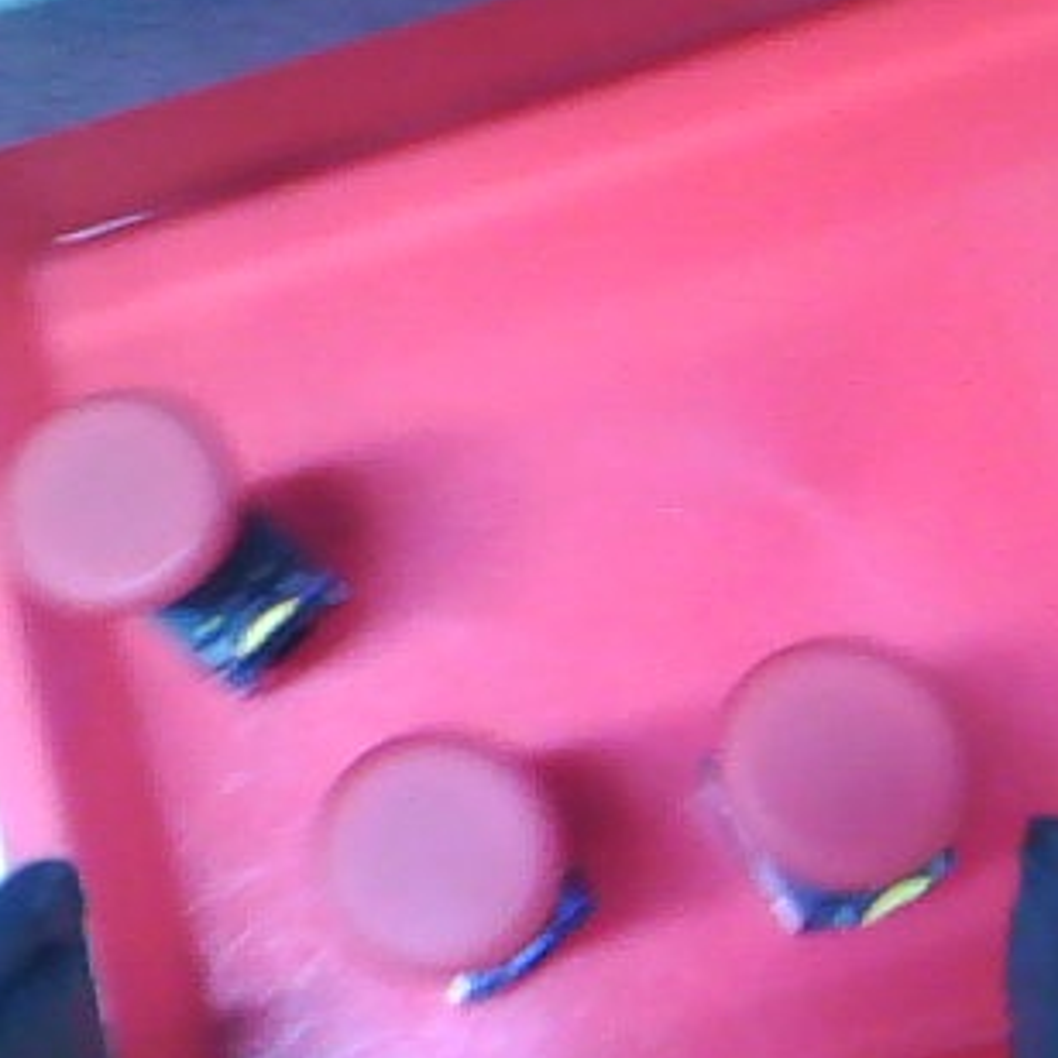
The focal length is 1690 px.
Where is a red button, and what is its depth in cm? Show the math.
Position in the image: (839, 757)
Edges: (841, 644), (841, 891)
Span in pixels = 891 − 644 = 247 px
True span ≈ 3.7 cm
Depth = focal length × true span ÷ span in pixels = 1690 × 3.7 ÷ 247 = 25.3 cm
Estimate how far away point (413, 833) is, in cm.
25.3
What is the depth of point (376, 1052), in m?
0.318
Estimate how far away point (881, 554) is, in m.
0.336
